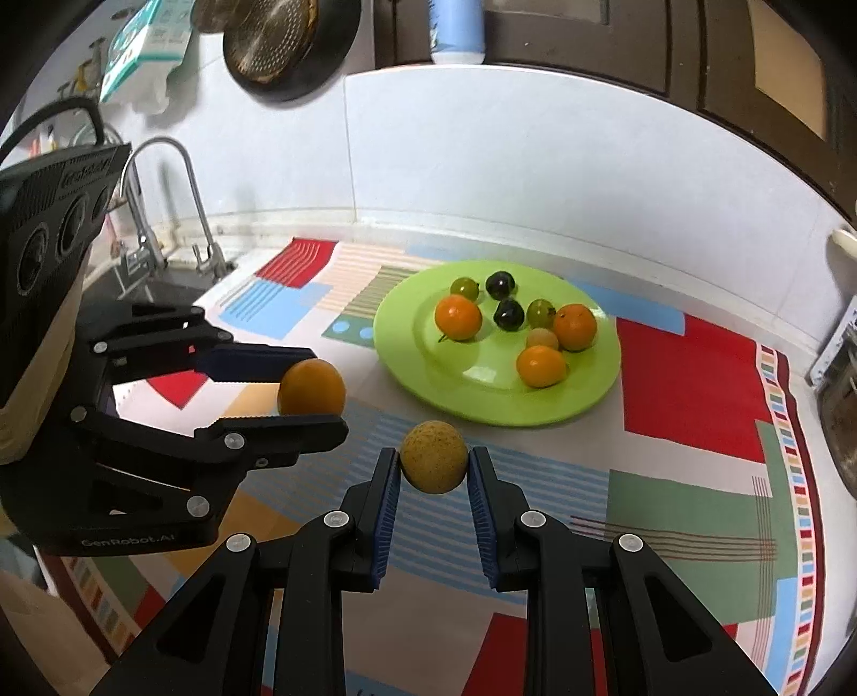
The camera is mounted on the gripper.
Input: If you listed the objects in the order a Hebrew reader scans a line, which comes first, the orange near (310, 387) or the yellowish fruit near (540, 337)?
Output: the yellowish fruit
Input: Is `depth(the tap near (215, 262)) - depth(the tan speckled fruit near (433, 453))` positive or negative?
Output: positive
Input: Which way, left or right, is the wrong direction to pan the camera to centre the tap?
Output: right
Input: Reading the photo as a north-up map, which of the tan speckled fruit near (433, 453) or the yellowish fruit near (540, 337) would you reach first when walking in from its northern edge?
Output: the yellowish fruit
Input: If a loop walks image rows from top to bottom, which of the tan speckled fruit near (433, 453) or the yellowish fruit near (540, 337) does it hit first?
Output: the yellowish fruit
Input: Which half of the photo could you skip when looking for the tap, left or right?
Output: right
